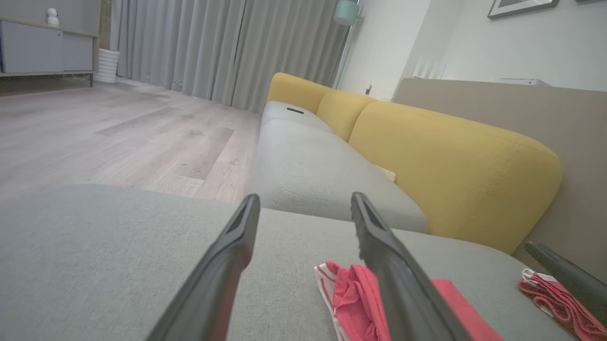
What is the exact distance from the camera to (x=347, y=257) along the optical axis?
36.2 cm

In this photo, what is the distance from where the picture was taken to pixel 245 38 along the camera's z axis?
10.469 ft

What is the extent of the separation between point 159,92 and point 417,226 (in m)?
3.361

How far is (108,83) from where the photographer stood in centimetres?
255.6

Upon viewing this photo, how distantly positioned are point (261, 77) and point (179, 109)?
4.668 feet

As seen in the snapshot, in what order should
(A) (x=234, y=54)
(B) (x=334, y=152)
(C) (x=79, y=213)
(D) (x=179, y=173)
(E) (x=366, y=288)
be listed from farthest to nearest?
(A) (x=234, y=54), (D) (x=179, y=173), (B) (x=334, y=152), (C) (x=79, y=213), (E) (x=366, y=288)

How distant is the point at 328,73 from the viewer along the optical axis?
353.4 cm

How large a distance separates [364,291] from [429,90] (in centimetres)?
160.1

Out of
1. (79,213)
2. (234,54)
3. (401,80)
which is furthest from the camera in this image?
(234,54)

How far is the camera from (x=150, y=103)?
2.333m

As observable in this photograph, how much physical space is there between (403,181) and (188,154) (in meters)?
1.263

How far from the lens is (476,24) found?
1500 millimetres

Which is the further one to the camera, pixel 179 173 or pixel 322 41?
pixel 322 41

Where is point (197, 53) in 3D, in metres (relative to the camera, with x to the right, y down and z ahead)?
(-1.467, -1.776, 3.177)

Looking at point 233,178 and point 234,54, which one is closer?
point 233,178

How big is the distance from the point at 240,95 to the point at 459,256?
357.2 centimetres

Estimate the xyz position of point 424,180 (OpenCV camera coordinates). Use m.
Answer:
(0.470, -0.001, 0.897)

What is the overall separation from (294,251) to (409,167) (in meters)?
0.823

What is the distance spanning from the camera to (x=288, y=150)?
921 mm

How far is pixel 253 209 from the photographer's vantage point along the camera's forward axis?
0.097 metres

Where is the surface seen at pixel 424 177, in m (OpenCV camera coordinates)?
(0.472, -0.012, 0.901)

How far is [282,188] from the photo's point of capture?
2.171ft

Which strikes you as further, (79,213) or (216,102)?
(216,102)
